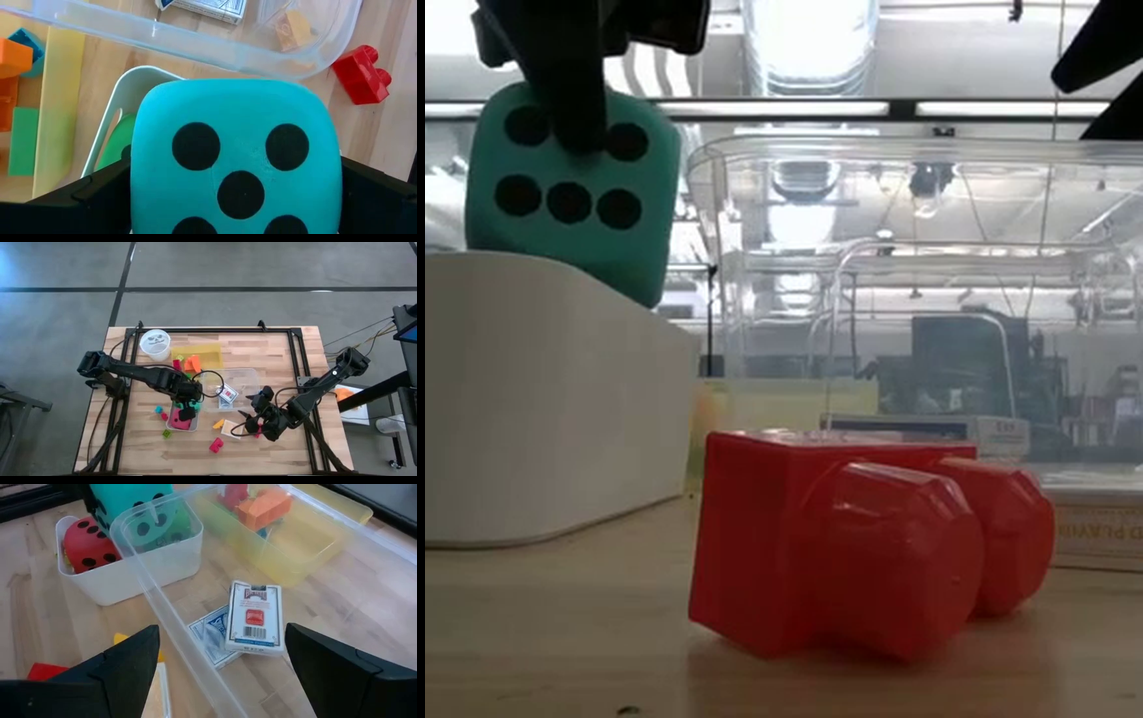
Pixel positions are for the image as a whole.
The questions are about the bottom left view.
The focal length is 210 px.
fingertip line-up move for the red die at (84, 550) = Left by 17.5 cm; up by 2.0 cm.
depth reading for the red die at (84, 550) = 28.0 cm.
